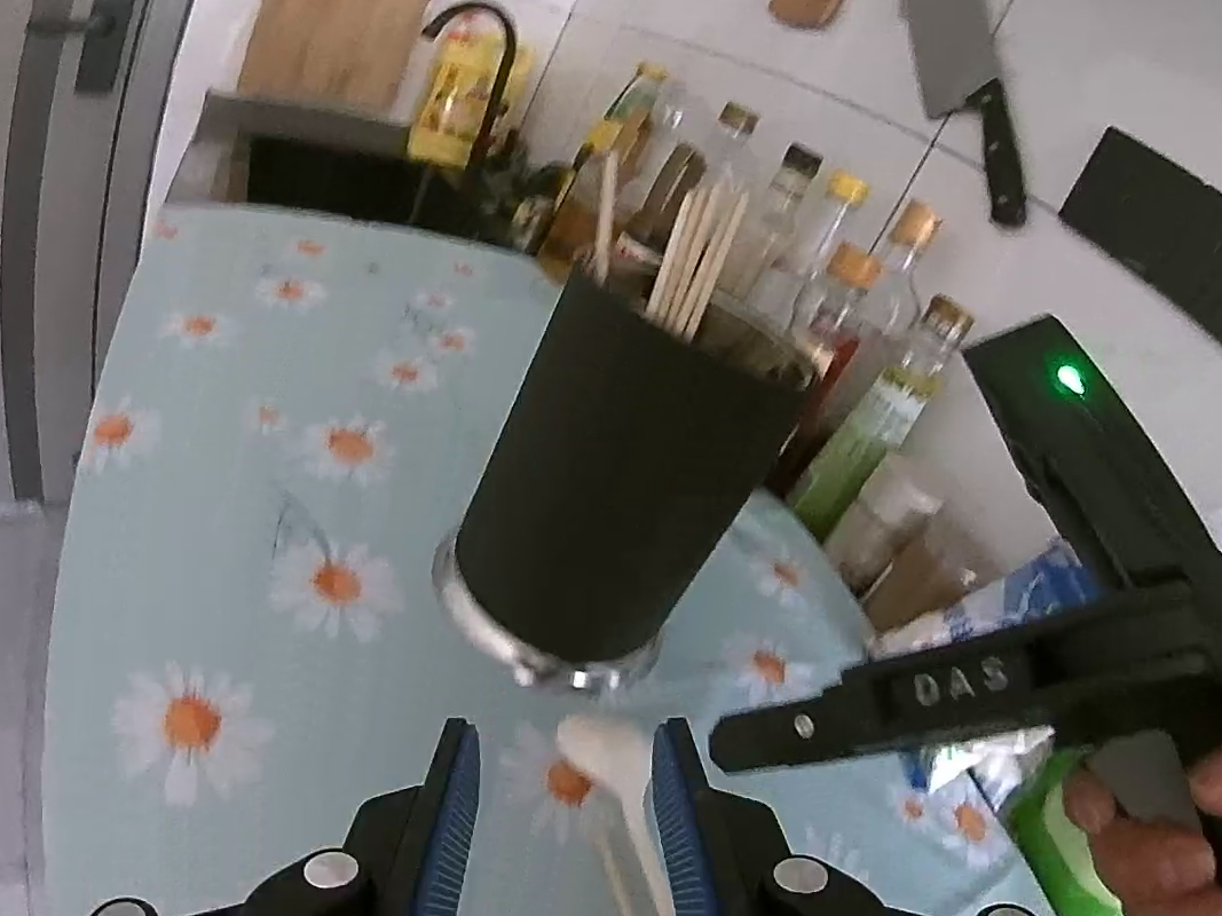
### Pushing the cleaver located at (952,76) from its left side in the image, would it travel toward the edge or the middle of the photo?
The edge

### If only the right half of the picture were kept, would the cleaver located at (952,76) be cropped out?
No

